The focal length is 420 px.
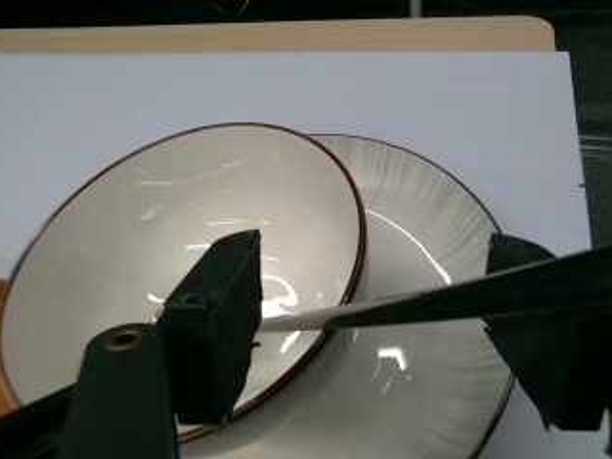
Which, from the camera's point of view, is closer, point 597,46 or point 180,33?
point 180,33

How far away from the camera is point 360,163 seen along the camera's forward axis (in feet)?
0.687

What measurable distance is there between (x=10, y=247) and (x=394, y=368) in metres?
0.235

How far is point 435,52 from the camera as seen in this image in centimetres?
29.9

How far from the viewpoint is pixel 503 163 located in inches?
8.67

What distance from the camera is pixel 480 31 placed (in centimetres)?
34.5

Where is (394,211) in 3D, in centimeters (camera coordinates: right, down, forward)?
(4.3, -0.9, 19.9)

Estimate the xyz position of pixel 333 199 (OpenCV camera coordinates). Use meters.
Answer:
(0.010, -0.011, 0.149)

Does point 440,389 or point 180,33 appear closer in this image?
point 440,389

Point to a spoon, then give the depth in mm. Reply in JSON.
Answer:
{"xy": [387, 305], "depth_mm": 87}

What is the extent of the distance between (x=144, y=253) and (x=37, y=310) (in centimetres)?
4.2

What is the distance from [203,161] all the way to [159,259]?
43mm

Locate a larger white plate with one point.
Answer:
[425, 282]

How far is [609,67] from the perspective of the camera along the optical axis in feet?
4.122

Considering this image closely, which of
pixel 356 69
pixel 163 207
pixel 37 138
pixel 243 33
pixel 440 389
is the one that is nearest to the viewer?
pixel 440 389

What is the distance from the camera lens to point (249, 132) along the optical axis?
16.1cm

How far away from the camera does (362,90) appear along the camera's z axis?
0.942ft

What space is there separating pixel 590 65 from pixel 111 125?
1507 millimetres

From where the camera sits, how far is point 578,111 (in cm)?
116.9
